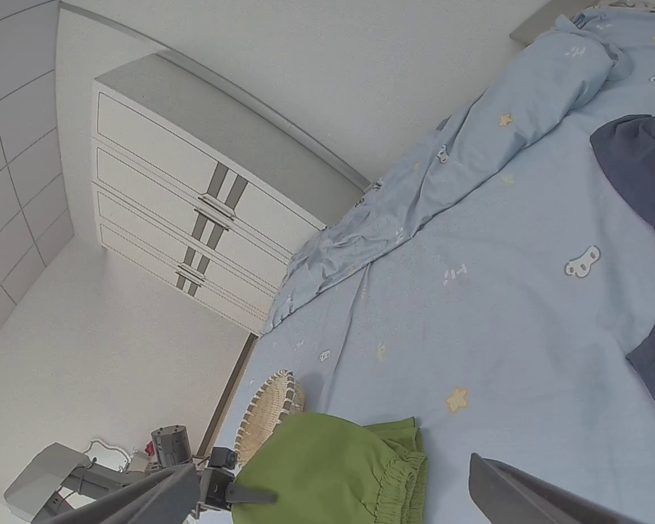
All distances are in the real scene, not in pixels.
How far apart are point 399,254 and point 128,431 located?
140.77 inches

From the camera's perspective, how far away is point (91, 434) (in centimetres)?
234.3

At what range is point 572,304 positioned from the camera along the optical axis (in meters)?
0.28

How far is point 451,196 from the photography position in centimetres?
65.3

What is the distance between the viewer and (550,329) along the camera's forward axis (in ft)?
0.93

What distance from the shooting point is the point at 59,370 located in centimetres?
246.5

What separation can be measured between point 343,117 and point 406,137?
0.37 m

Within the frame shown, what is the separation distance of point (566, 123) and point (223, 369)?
367.3cm

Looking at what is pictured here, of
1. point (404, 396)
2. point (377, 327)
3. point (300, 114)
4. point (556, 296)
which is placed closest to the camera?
point (556, 296)

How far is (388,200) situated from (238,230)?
1.14 m

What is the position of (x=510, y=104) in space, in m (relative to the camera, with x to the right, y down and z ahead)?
(0.388, -0.357, 0.555)

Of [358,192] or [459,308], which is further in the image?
[358,192]

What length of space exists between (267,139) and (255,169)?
0.937 feet

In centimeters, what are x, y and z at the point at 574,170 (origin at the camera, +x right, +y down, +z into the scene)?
(38.9, -16.4, 38.5)

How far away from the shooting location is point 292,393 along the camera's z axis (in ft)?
1.97

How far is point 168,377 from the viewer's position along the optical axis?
300.5 centimetres

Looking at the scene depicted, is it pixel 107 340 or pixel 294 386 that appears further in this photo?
pixel 107 340

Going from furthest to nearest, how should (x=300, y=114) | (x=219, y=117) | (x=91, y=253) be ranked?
(x=91, y=253)
(x=300, y=114)
(x=219, y=117)

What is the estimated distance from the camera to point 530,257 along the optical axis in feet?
1.23

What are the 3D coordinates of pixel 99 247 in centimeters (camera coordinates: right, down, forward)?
(-285.4, -30.8, 317.7)

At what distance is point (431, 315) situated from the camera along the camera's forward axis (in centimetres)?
48.9

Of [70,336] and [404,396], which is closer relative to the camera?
[404,396]

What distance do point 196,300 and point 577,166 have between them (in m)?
2.74
